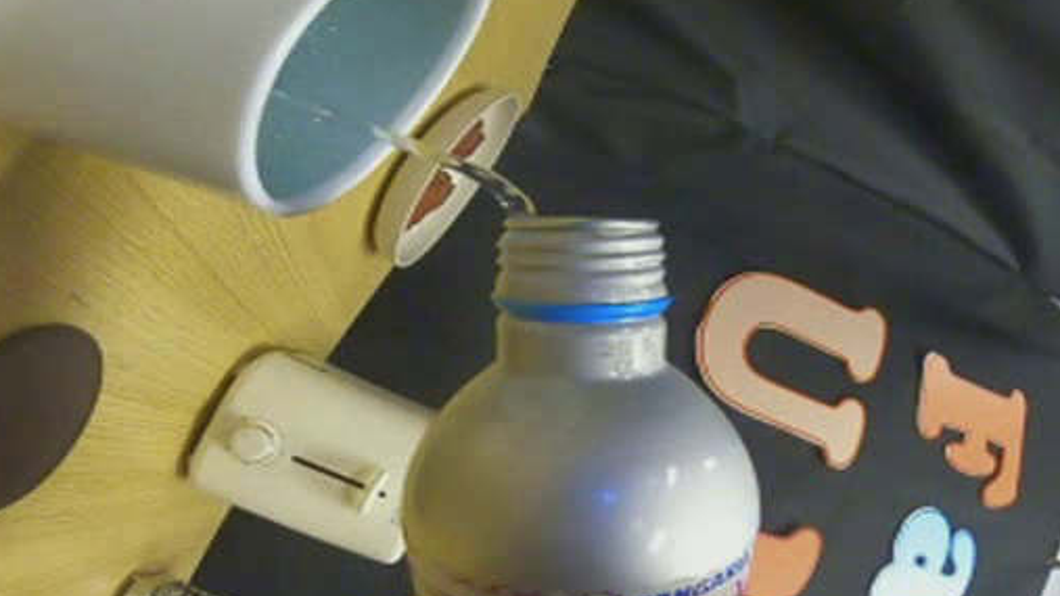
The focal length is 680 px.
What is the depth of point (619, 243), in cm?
10.3
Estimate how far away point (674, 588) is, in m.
0.102
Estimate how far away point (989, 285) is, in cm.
101.5
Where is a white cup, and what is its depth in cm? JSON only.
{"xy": [182, 21], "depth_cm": 6.8}
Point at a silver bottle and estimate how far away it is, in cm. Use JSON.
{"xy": [584, 471], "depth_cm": 10.0}
